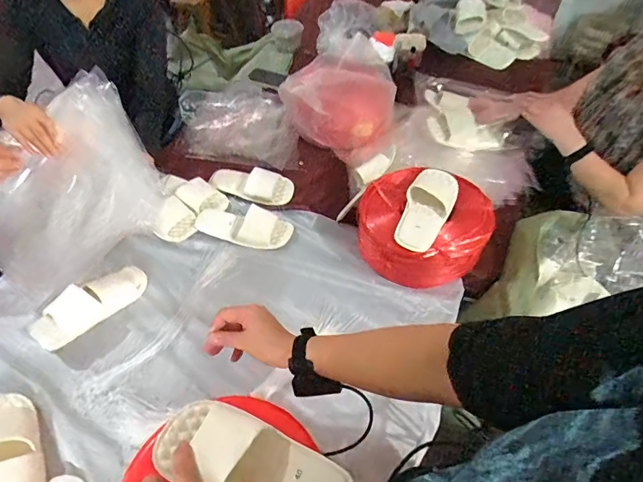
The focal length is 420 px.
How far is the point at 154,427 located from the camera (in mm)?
736

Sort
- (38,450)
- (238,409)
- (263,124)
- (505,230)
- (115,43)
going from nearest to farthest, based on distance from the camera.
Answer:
(238,409), (38,450), (505,230), (115,43), (263,124)

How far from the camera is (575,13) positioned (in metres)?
1.865

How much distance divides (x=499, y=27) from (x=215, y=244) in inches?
51.31

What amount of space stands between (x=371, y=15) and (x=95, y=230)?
1113 millimetres

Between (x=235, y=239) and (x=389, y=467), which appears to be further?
(x=235, y=239)

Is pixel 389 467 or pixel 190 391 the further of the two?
pixel 190 391

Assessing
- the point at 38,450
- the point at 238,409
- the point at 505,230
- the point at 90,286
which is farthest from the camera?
the point at 505,230

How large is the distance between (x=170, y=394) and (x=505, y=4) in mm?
1637

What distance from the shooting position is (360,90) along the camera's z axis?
117.8cm

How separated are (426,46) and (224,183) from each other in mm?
1029

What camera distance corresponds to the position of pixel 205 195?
1.149 metres

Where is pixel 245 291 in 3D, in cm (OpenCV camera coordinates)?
(-17.0, 11.3, 94.5)

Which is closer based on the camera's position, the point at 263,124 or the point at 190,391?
the point at 190,391

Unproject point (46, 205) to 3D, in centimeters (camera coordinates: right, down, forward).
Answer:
(-60.3, -7.7, 92.1)

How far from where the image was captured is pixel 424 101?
1236mm

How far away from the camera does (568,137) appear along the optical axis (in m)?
1.067

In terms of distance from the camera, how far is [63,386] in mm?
807

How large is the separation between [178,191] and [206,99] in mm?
334

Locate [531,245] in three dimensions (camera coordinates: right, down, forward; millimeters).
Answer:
(494, 11, 986)

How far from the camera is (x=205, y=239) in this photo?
104.1 centimetres

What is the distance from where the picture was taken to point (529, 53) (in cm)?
145.2

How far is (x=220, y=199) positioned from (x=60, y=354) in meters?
0.521
